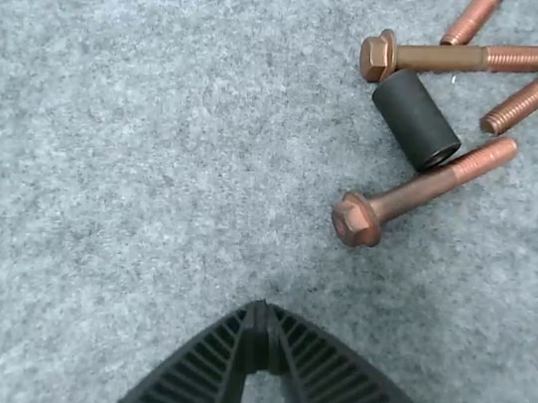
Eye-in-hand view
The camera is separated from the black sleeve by 159 mm.
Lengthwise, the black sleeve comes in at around 36 mm.
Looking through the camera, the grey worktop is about 169 mm away.
